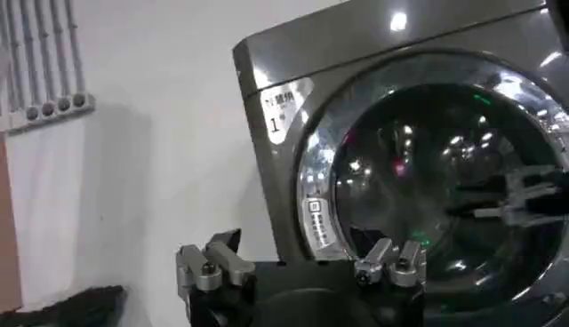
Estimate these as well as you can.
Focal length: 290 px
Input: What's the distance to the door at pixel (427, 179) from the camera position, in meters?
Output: 0.623
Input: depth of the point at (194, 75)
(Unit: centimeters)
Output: 154.8
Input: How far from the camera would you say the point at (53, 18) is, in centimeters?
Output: 170.2
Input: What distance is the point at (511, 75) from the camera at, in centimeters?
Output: 56.7
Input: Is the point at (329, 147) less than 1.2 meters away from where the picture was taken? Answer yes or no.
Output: Yes.
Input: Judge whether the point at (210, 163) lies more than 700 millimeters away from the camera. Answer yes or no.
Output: Yes.
